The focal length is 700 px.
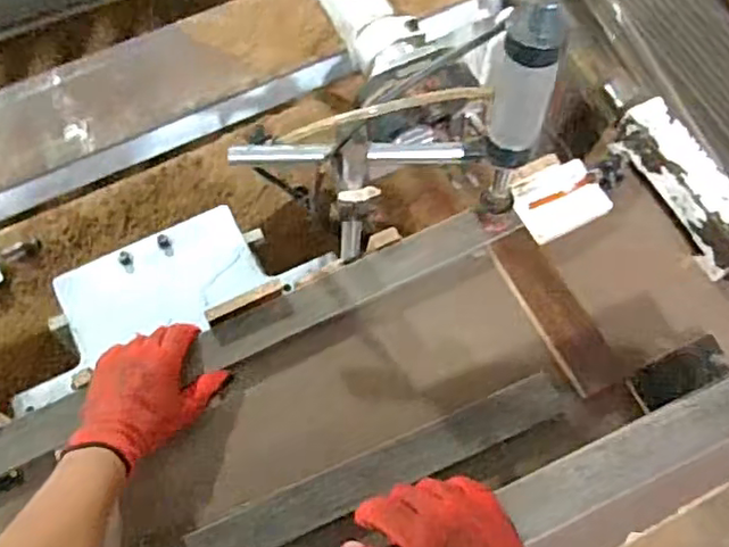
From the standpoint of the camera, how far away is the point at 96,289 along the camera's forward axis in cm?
80.0

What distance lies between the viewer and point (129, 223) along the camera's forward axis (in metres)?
1.076

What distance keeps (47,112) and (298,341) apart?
0.436 metres

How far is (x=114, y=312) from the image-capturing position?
0.799m

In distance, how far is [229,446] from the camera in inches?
26.73

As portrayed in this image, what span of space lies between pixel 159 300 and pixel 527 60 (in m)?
0.484

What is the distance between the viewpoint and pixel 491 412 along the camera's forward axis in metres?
0.672

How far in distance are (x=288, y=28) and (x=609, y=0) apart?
0.695 meters

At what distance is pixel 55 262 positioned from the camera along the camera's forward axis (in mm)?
1023

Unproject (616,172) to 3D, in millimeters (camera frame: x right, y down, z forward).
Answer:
(290, -114, 831)

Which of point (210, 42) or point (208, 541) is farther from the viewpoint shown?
point (210, 42)

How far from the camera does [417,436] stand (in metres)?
0.676

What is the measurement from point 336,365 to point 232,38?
0.473 m

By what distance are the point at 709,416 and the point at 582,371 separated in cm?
14.2

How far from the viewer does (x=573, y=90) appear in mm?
1508

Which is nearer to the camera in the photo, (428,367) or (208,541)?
(208,541)

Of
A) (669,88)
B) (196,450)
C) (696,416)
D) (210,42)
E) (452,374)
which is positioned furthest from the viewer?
(669,88)

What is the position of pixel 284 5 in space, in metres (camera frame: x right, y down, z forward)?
(-0.107, -0.352, 0.959)

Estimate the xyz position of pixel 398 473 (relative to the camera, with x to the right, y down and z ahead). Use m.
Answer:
(0.033, 0.195, 0.665)

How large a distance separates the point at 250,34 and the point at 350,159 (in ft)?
1.328

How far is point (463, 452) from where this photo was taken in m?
0.664

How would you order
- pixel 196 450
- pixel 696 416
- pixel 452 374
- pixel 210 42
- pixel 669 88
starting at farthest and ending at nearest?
pixel 669 88 > pixel 210 42 > pixel 452 374 > pixel 196 450 > pixel 696 416
